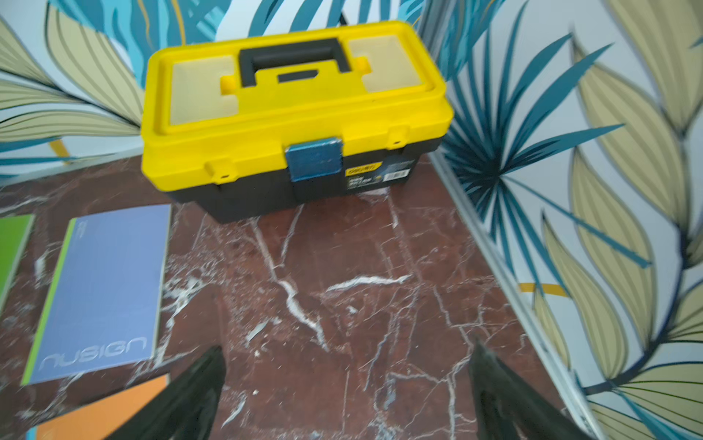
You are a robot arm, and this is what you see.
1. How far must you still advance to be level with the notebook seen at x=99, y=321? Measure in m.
0.174
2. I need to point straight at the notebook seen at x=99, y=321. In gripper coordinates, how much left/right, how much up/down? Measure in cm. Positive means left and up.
33.7, -18.0
